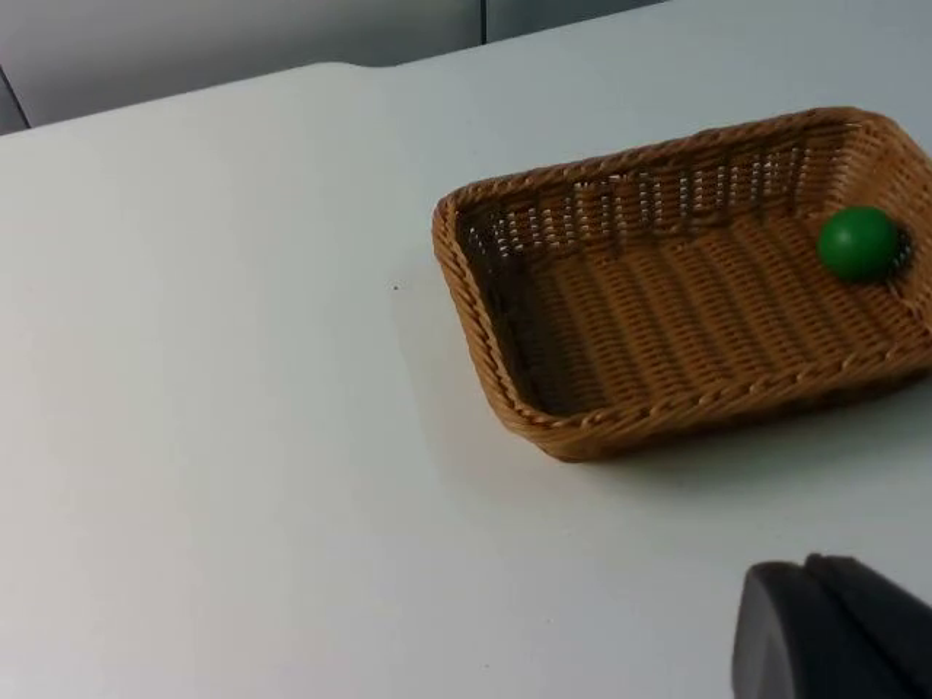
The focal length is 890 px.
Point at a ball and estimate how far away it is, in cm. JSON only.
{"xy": [859, 245], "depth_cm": 52.7}
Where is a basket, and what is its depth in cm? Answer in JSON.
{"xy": [510, 380], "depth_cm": 45.5}
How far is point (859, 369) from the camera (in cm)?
44.9
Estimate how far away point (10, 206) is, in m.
0.632
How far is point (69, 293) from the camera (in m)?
0.575
